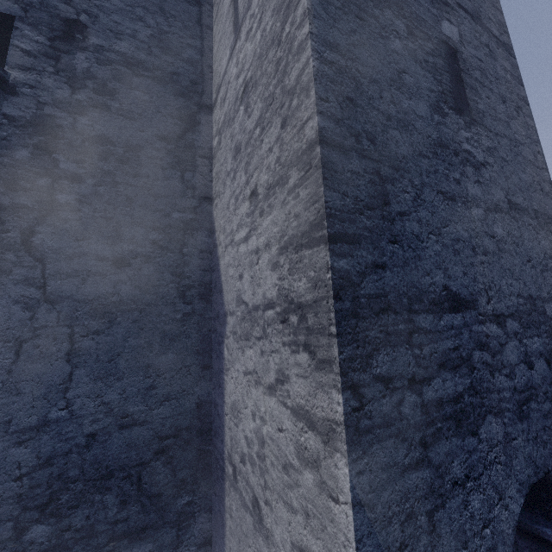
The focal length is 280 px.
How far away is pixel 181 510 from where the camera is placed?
9.89 ft

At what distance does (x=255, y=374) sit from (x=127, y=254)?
223 cm

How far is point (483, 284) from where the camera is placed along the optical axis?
6.92 feet

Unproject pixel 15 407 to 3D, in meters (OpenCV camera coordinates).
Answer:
(-2.48, 1.25, 2.62)

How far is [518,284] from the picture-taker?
2363 millimetres

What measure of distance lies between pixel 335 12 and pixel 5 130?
11.8 ft

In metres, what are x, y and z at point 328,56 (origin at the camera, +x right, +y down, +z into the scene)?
(0.35, -1.46, 1.83)

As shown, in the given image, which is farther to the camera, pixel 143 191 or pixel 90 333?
pixel 143 191

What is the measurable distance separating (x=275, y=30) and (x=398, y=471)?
3.21m

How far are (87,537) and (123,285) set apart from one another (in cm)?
248

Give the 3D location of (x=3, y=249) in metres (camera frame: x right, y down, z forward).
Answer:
(-2.79, -0.27, 2.82)

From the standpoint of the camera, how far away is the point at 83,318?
9.87 feet

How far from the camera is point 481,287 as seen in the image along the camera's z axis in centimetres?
209

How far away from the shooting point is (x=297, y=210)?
71.2 inches

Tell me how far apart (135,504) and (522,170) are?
5.35 metres

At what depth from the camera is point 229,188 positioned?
3221 millimetres

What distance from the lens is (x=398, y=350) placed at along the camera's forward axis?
156 centimetres

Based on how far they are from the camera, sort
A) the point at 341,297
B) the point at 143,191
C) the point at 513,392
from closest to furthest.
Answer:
the point at 341,297, the point at 513,392, the point at 143,191

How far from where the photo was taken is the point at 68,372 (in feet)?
9.36

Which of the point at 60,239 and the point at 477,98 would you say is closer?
the point at 477,98

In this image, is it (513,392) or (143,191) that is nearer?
(513,392)

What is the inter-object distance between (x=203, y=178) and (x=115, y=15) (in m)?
2.61

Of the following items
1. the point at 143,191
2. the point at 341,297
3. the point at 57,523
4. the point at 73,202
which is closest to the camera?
the point at 341,297
